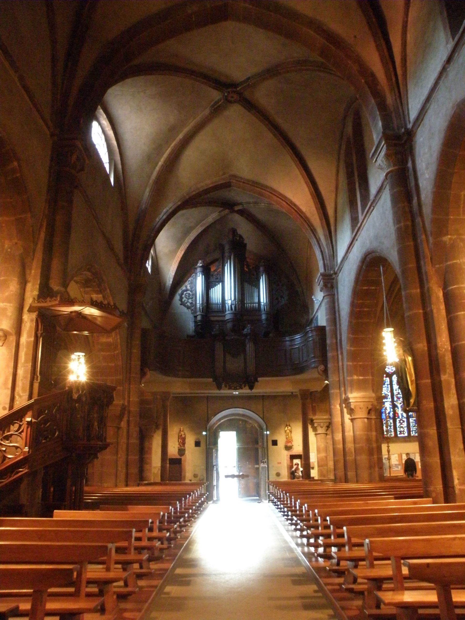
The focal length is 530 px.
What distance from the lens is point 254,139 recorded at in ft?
55.4

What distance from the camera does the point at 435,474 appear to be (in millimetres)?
8734

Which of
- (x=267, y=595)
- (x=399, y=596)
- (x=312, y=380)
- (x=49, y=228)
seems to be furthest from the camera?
(x=312, y=380)

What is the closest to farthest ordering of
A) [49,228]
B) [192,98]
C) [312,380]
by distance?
[49,228], [192,98], [312,380]

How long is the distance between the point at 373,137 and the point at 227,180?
21.0 feet

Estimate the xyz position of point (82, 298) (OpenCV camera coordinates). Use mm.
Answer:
(-3948, -304, 14039)

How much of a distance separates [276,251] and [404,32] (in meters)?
14.2

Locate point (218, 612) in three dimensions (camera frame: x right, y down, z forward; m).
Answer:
(-0.13, 2.77, 4.86)

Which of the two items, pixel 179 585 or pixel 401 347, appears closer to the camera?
pixel 179 585

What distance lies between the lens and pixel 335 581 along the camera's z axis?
19.3ft

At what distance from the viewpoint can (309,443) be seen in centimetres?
2370

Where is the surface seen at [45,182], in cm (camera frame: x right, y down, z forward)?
(-342, -233, 973)

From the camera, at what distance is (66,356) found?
1517cm

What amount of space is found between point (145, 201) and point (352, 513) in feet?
40.4

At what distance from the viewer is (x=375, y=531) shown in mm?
4605

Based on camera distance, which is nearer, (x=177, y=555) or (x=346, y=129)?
(x=177, y=555)

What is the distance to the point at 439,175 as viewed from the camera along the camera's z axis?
9.12m

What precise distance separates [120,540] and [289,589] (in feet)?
7.95

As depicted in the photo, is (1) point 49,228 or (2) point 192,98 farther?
(2) point 192,98

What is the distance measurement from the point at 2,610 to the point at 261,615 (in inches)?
118

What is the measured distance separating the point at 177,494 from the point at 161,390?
1189 cm

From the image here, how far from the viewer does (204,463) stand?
79.6 feet

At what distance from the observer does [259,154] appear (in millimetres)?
17438
